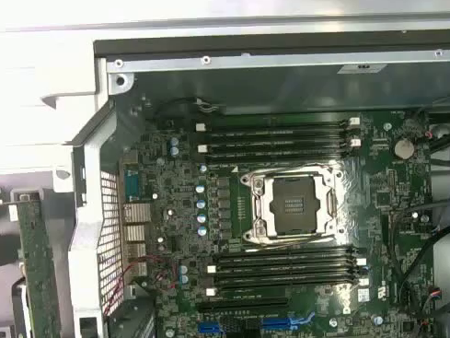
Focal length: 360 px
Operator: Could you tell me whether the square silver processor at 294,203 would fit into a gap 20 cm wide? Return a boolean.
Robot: True
